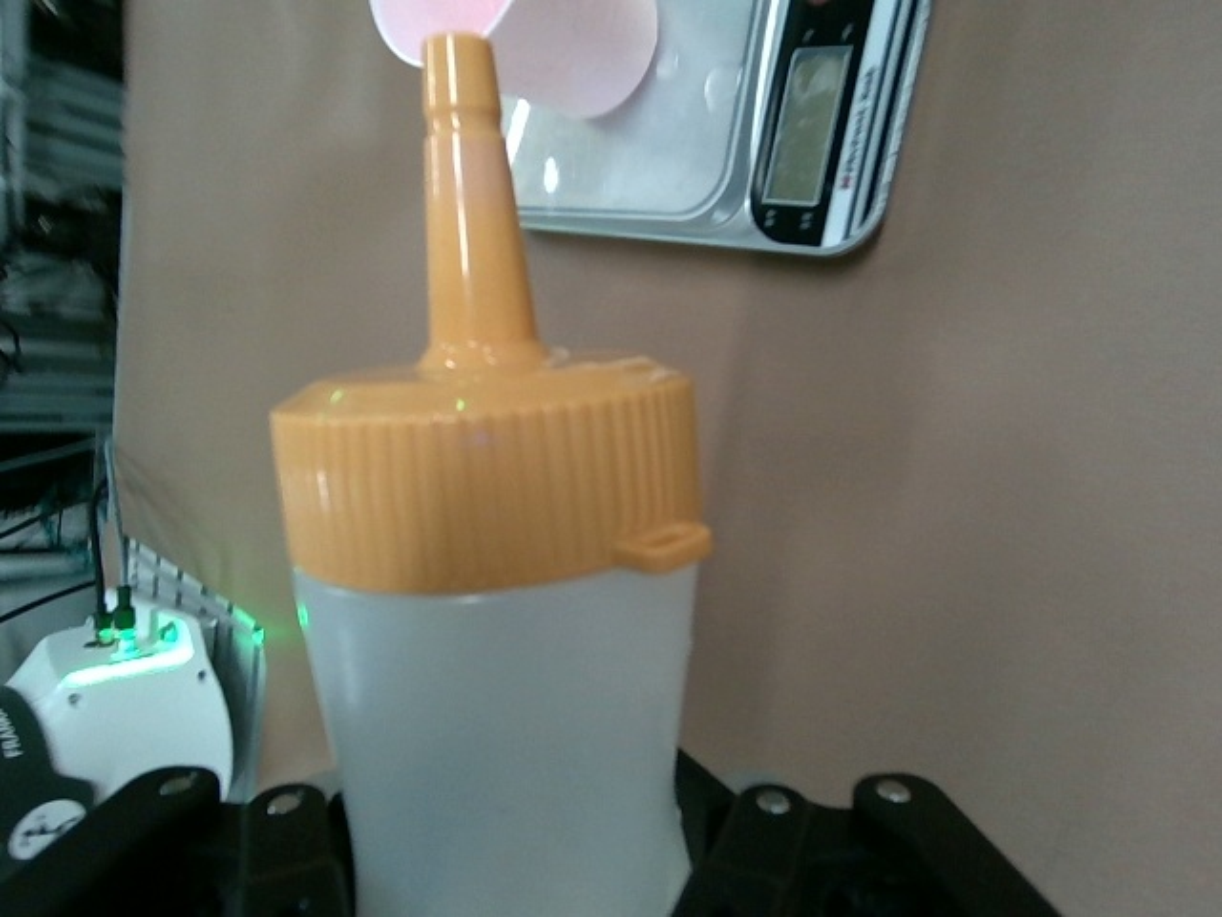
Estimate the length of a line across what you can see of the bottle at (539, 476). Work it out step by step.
Real size ≈ 5.2 cm
Endpoints: (283, 507), (696, 458)
Size in the image = √((696 − 283)² + (507 − 458)²) = 416 px
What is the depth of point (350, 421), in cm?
8.0
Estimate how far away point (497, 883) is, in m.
0.10
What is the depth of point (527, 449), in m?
0.08
